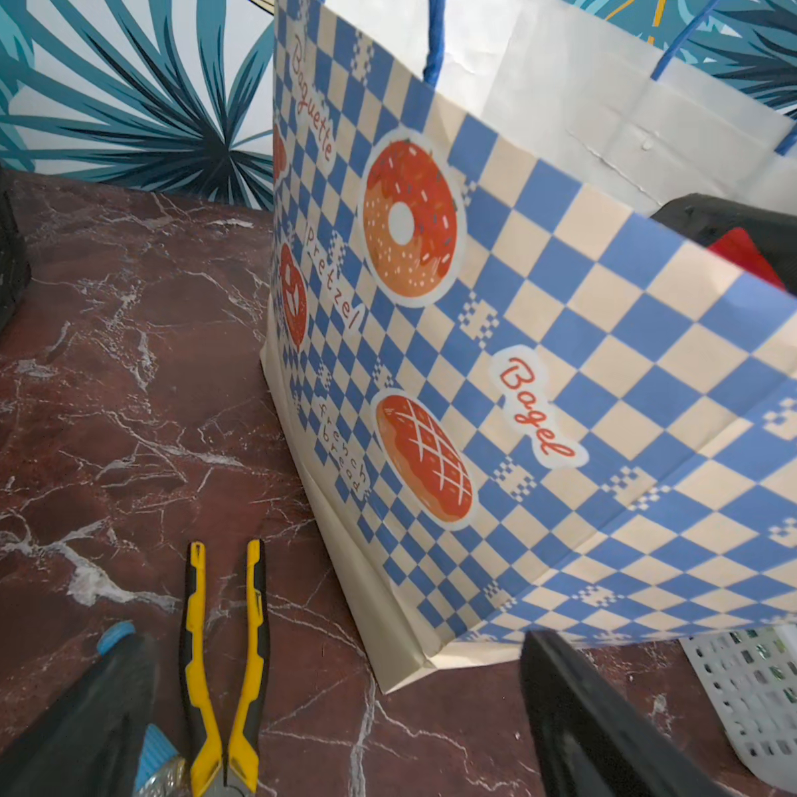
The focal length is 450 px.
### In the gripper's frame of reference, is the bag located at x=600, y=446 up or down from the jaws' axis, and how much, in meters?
0.022 m up

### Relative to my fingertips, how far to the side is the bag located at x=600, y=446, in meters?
0.071 m right

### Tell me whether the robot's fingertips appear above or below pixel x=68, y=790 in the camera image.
above

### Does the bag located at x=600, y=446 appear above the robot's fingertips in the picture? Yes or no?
yes

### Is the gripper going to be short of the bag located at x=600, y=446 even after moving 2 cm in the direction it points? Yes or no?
yes

